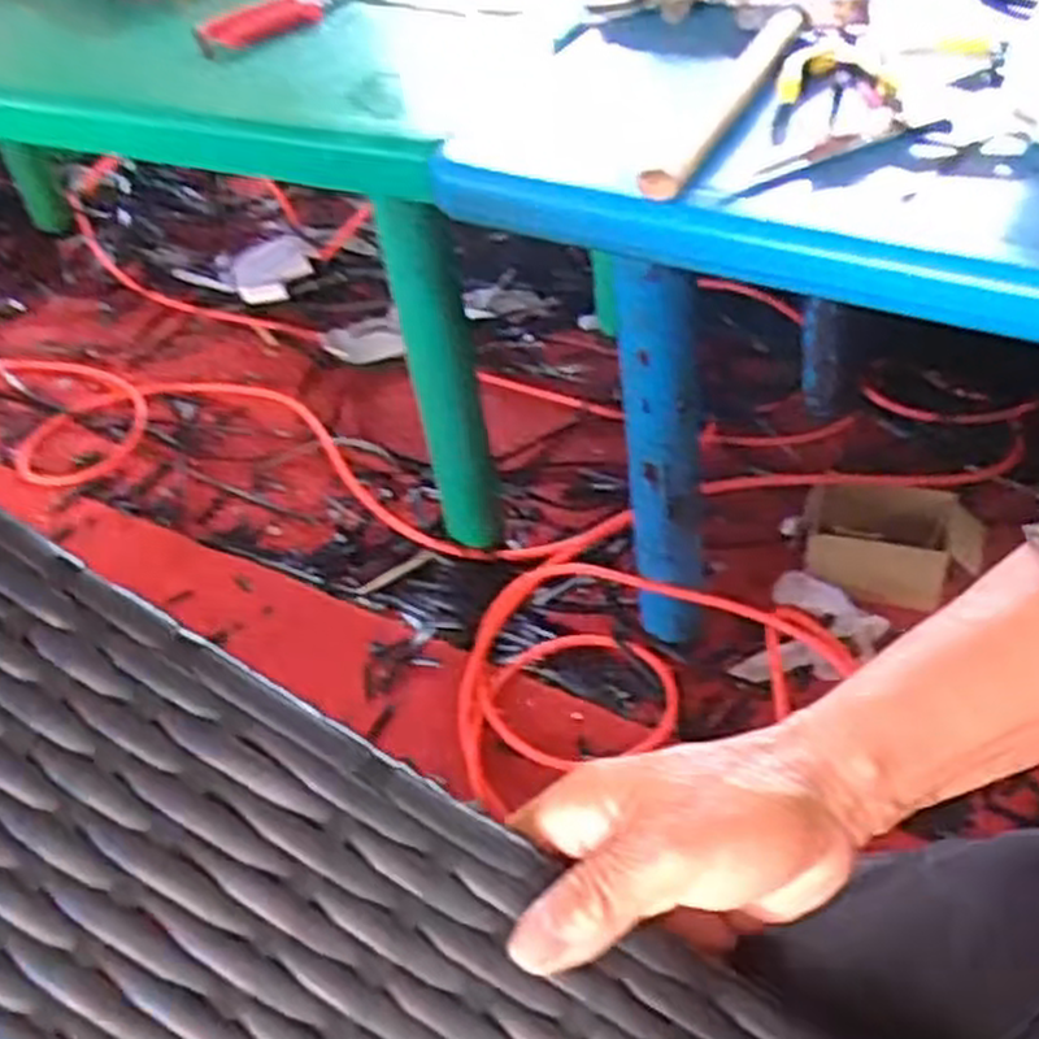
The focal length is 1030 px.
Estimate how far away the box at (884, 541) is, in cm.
102.2
